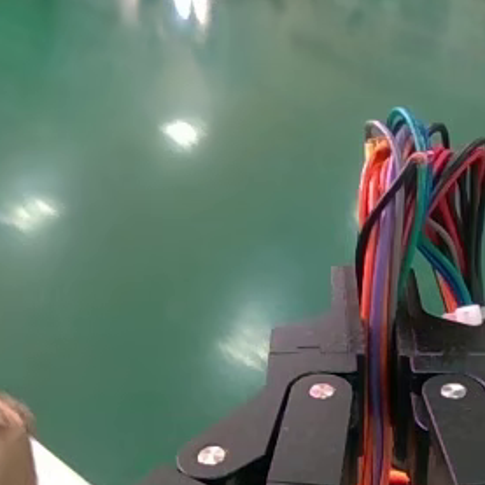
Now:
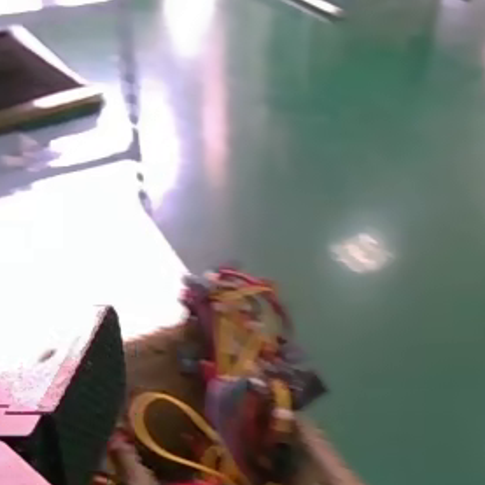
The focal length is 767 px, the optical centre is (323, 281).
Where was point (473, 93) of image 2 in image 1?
[114, 35]
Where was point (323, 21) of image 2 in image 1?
out of view
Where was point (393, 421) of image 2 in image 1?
[64, 357]
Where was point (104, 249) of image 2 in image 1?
out of view
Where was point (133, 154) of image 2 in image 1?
out of view
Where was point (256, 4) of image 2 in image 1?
out of view
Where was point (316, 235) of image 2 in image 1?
out of view
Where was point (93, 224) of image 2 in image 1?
out of view
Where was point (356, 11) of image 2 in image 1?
out of view
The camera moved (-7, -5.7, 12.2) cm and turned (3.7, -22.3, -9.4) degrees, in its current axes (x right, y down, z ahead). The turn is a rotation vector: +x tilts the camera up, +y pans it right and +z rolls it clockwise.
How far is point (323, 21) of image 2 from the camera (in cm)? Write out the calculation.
Match in image 1: out of view, so can't triangulate
Depth ≈ 335.9 cm
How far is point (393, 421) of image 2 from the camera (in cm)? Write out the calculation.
Match in image 1: (64, 357)
Lens distortion: small
Corrected for the turn = (64, 357) rotated by (-3.7, 22.3, 9.4) degrees = (358, 385)
Disparity in y = 385 − 421 = -36 px
Pixels from centre = 385 − 281 = 104 px
Depth = (focal length × move down − pixels from centre × move ahead) ÷ disparity = (767 × (-5.7) − 104 × 12.2) ÷ (-36) = (-4371.9 − 1268.8) ÷ (-36) = -5640.7 ÷ (-36) = 156.7 cm
